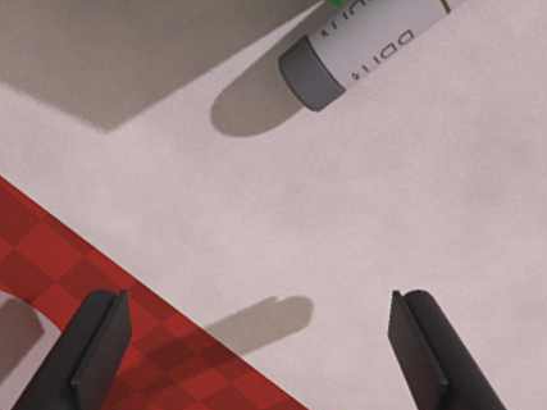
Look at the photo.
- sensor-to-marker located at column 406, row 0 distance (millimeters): 111
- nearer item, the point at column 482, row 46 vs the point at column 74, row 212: point at column 482, row 46
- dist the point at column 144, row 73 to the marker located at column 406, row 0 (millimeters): 77
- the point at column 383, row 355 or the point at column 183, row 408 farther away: point at column 183, row 408
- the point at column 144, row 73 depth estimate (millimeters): 145
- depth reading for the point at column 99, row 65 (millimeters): 146
